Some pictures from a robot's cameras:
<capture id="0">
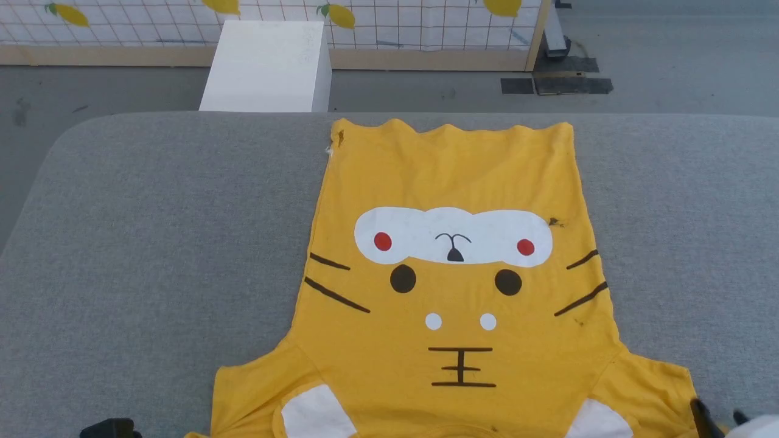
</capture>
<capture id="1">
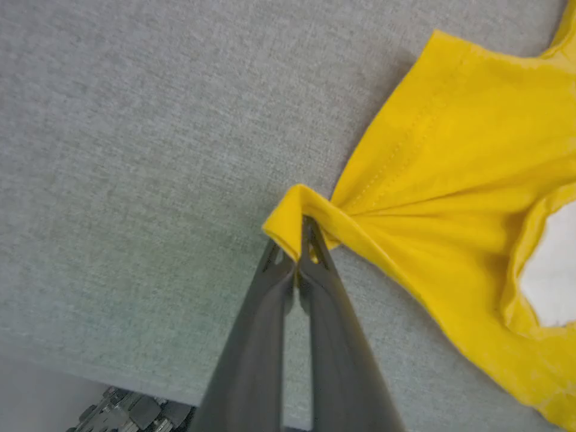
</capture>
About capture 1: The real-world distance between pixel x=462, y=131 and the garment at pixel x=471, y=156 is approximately 1.1 centimeters.
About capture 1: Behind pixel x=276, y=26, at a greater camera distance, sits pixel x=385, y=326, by 2.2 centimeters.
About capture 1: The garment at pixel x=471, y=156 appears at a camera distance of 11.7 centimeters.
